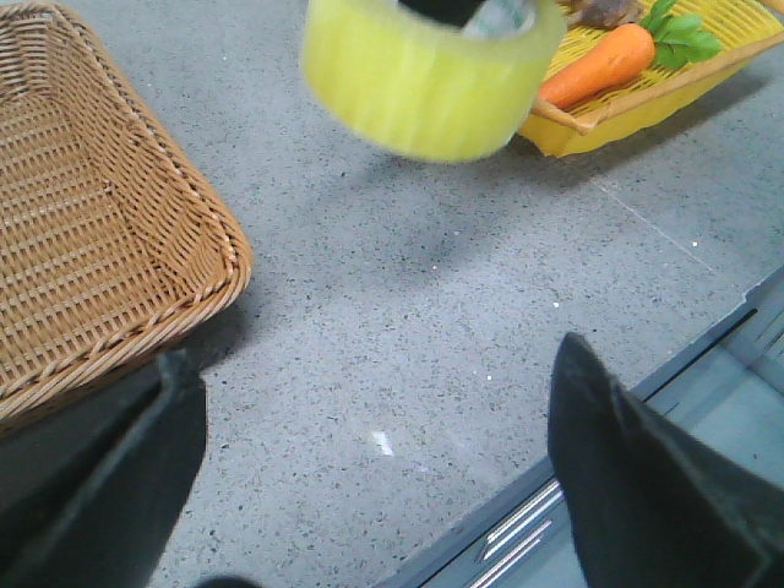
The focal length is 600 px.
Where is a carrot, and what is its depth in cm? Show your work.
Position in the image: (619, 58)
Endpoints: (587, 54), (611, 86)
Span in pixels = √((611 - 587)² + (86 - 54)²) = 40 px
Real span ≈ 3.2 cm
Distance from the camera = focal length × real span / span in pixels = 600 × 3.2 / 40 = 48.0 cm
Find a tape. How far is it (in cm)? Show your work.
Position in the image: (434, 92)
Endpoints: (308, 80), (540, 80)
Span in pixels = 540 - 308 = 232 px
Real span ≈ 9.8 cm
Distance from the camera = focal length × real span / span in pixels = 600 × 9.8 / 232 = 25.3 cm
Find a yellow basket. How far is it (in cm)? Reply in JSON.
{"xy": [747, 30], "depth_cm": 51.5}
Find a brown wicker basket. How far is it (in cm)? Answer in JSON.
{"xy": [124, 251], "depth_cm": 37.2}
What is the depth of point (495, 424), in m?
0.323
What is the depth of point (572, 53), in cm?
55.1
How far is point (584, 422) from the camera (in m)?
0.100
